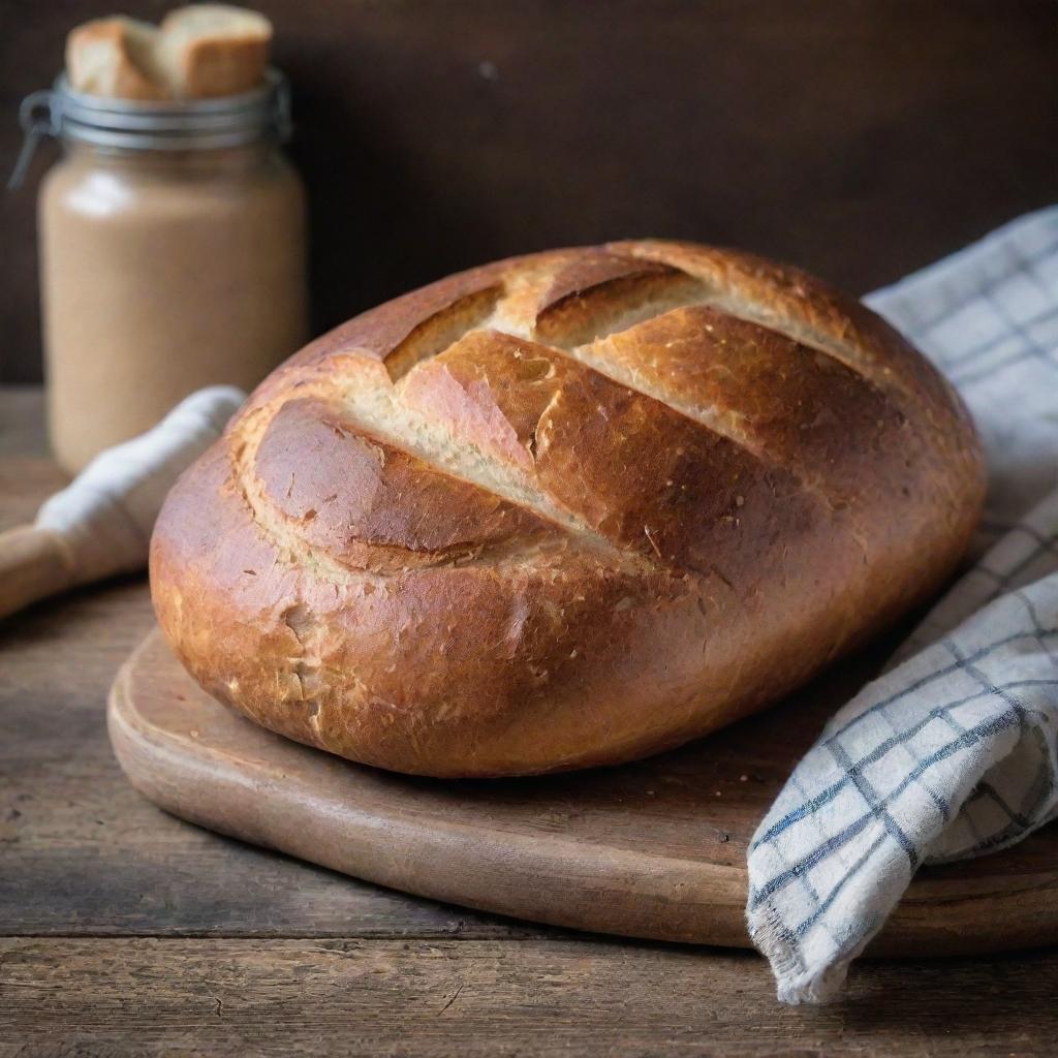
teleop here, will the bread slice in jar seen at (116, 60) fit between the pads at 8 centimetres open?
yes
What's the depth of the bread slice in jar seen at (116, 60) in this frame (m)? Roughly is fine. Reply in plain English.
The z-distance from the camera to the bread slice in jar seen at (116, 60) is 0.84 metres.
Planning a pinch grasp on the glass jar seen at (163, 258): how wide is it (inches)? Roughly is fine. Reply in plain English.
The breadth of the glass jar seen at (163, 258) is about 4 inches.
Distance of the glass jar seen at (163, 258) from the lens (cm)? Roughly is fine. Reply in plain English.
The glass jar seen at (163, 258) lies at roughly 86 centimetres from the camera.
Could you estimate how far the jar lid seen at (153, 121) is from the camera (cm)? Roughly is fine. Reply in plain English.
The camera is separated from the jar lid seen at (153, 121) by 85 centimetres.
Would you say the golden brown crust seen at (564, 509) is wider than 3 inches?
yes
